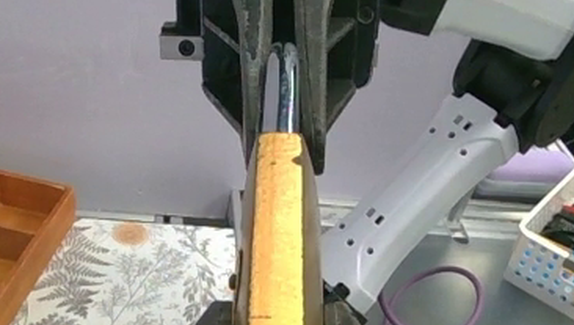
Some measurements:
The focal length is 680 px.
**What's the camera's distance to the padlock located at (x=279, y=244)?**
0.11 metres

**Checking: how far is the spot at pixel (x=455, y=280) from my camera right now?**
0.82 metres

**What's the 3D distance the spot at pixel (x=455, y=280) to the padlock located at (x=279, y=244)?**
0.75 metres

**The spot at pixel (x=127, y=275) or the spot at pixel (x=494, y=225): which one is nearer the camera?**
The spot at pixel (x=127, y=275)

